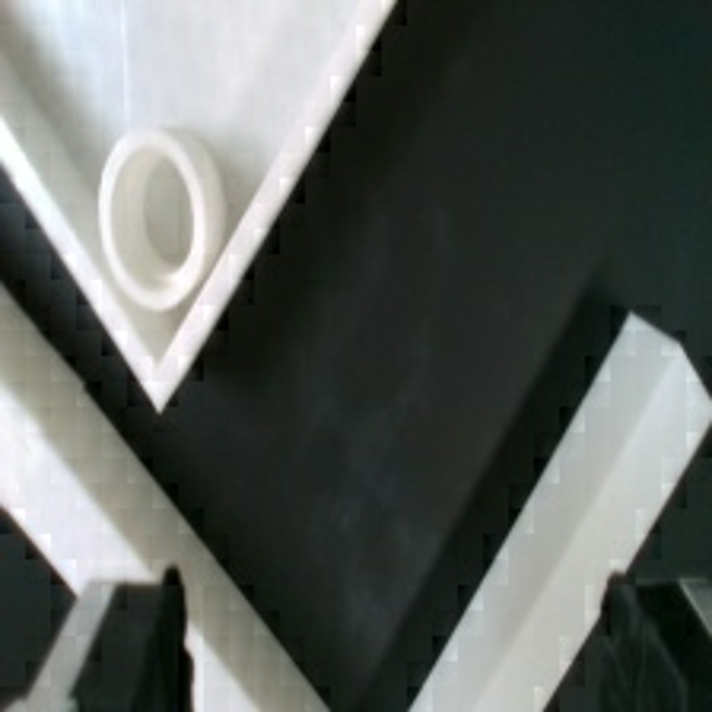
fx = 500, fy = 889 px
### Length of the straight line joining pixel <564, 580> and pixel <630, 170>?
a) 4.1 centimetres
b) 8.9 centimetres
b) 8.9 centimetres

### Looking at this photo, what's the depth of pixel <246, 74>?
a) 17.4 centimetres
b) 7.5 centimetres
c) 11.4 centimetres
a) 17.4 centimetres

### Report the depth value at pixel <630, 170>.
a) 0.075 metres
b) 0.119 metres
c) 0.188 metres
c) 0.188 metres

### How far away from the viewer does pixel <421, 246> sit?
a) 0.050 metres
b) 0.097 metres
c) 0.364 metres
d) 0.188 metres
d) 0.188 metres

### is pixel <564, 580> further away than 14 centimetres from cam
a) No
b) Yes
b) Yes

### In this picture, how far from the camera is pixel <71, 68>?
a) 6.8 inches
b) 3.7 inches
a) 6.8 inches

